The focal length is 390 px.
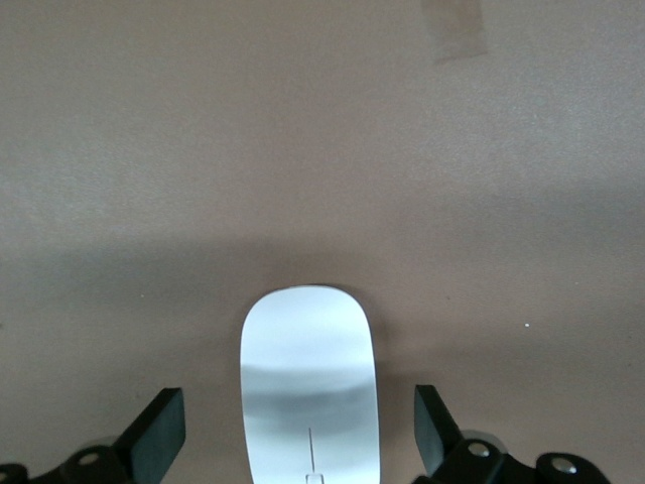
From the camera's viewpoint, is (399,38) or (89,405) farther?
(89,405)

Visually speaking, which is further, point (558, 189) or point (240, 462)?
point (240, 462)

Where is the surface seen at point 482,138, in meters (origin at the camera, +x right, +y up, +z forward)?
(0.067, 0.046, 0.166)

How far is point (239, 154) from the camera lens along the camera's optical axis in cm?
17.1

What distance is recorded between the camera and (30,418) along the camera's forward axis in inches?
7.53

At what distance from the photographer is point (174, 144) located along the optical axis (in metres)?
0.17

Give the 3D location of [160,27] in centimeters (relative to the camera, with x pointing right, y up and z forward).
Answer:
(-7.1, 9.4, 16.6)

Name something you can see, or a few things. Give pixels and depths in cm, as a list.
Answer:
- white mouse (309, 388): 17.1 cm

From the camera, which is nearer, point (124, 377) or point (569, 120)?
point (569, 120)

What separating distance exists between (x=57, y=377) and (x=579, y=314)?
0.809 feet

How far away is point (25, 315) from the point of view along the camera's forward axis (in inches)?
7.27

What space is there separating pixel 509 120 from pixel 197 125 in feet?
0.44

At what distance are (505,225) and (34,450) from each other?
0.25m

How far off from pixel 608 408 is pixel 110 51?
10.80 inches

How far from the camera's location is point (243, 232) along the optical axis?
0.576 ft

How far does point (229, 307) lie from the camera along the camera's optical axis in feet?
0.59

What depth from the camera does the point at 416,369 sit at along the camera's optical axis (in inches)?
7.07

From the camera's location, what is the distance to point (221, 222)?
0.575 ft
